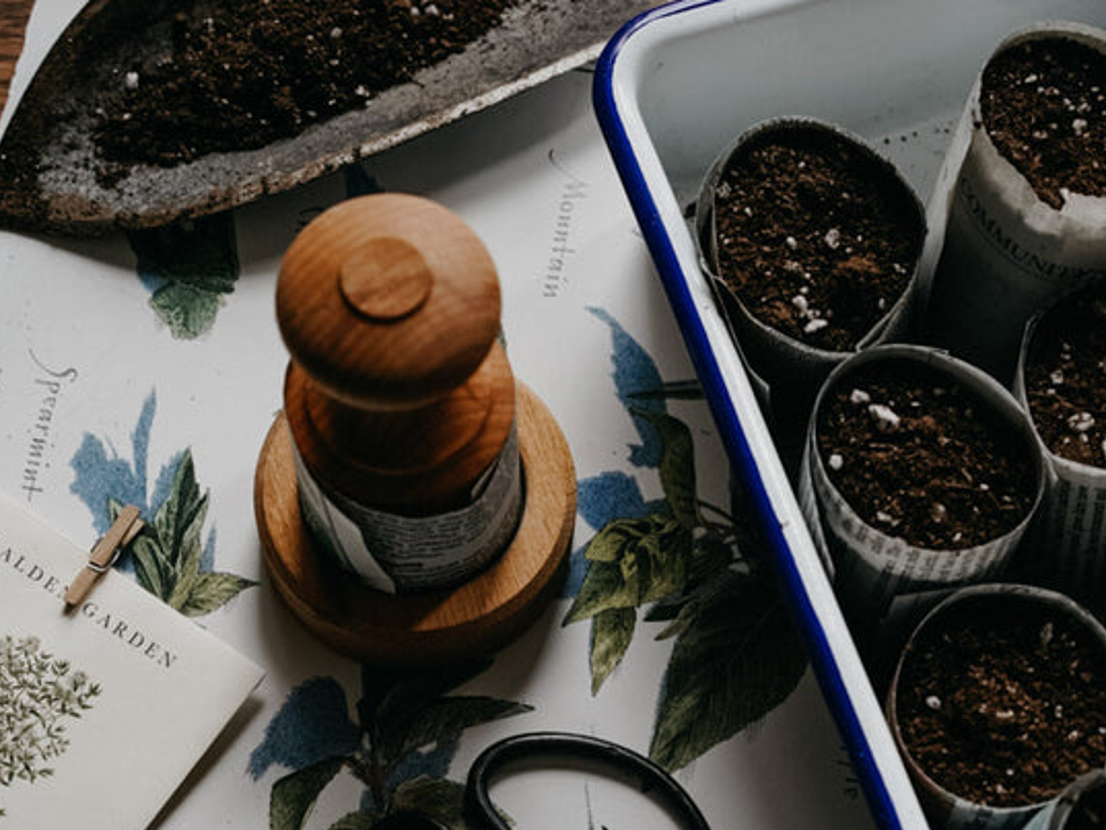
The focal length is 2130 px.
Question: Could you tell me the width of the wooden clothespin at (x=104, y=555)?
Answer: 0.7cm

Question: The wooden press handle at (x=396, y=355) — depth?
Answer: 42.9cm

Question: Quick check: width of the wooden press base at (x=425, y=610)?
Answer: 7.4cm

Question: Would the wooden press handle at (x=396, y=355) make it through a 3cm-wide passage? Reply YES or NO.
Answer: NO

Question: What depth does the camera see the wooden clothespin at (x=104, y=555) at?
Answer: 54.6cm

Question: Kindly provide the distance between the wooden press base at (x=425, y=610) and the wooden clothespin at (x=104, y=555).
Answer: 9.0cm

